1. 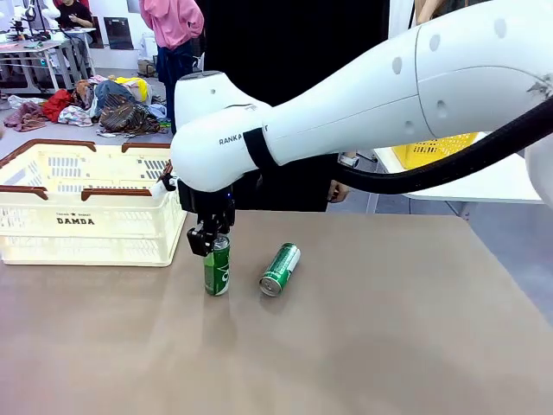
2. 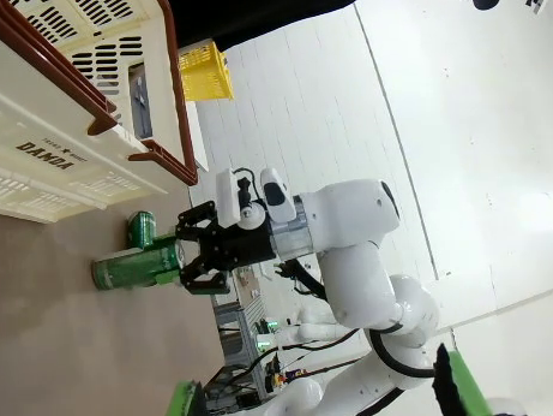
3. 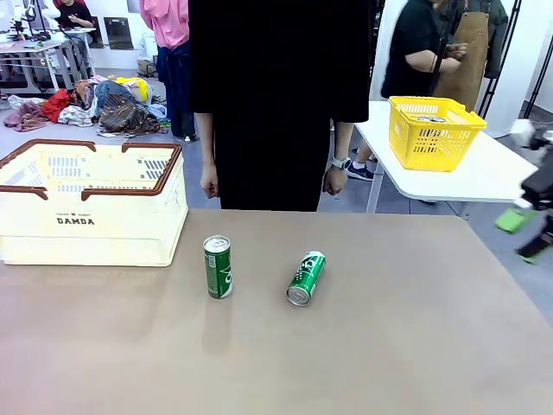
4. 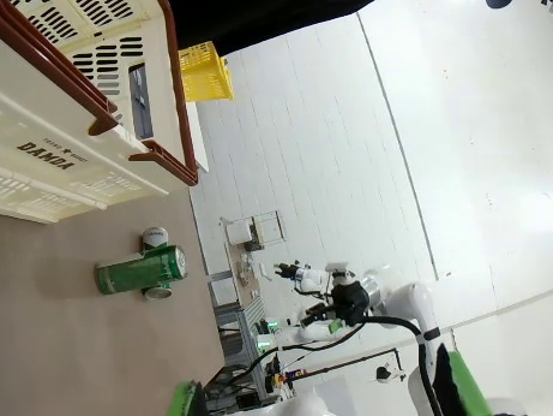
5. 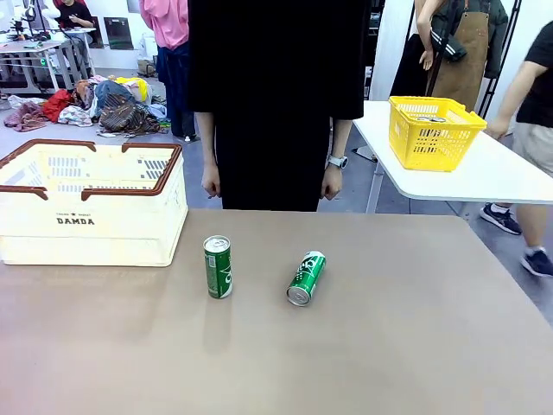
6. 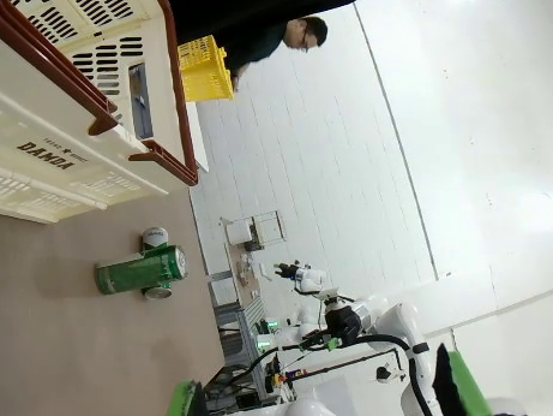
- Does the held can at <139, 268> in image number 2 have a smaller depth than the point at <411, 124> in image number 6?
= Yes
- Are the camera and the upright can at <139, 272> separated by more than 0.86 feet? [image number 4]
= Yes
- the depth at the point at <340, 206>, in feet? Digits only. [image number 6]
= 13.9
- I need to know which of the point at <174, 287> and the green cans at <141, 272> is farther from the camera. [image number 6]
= point at <174, 287>
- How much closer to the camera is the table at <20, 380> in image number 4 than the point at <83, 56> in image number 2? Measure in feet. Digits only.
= 0.6
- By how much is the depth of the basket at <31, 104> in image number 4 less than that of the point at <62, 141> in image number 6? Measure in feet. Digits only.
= 0.2
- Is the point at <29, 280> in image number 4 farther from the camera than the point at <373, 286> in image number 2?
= No
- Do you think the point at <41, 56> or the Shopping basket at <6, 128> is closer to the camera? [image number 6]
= point at <41, 56>
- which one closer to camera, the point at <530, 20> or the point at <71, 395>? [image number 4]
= point at <71, 395>
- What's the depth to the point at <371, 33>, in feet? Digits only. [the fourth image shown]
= 14.1
